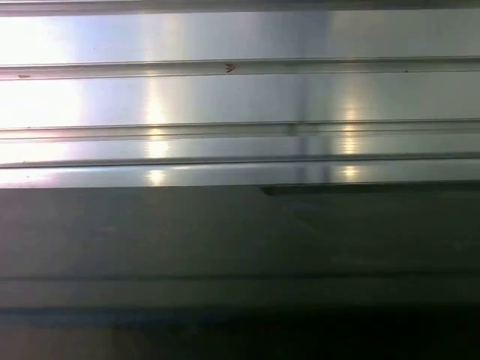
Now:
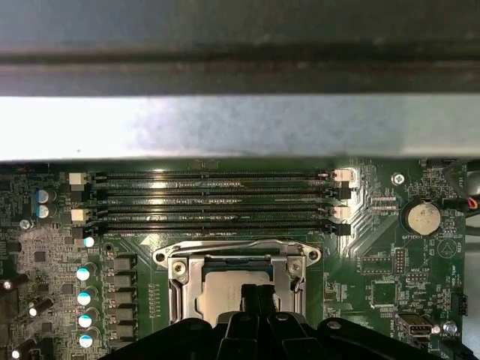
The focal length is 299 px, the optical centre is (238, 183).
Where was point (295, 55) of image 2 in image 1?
moved
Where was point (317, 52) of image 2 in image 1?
moved
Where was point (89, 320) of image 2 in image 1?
out of view
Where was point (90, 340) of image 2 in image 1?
out of view
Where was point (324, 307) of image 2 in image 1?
out of view
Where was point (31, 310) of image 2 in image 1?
out of view
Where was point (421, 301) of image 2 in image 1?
out of view
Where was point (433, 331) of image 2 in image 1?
out of view
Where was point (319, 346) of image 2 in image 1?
on the gripper
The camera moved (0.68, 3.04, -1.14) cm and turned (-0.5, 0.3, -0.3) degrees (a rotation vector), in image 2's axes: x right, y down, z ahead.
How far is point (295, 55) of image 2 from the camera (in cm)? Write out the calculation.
Match in image 1: it moved, so can't triangulate
Depth by eye ≈ 3.1 cm
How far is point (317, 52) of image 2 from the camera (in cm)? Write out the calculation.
Match in image 1: it moved, so can't triangulate
Depth by eye ≈ 3.1 cm
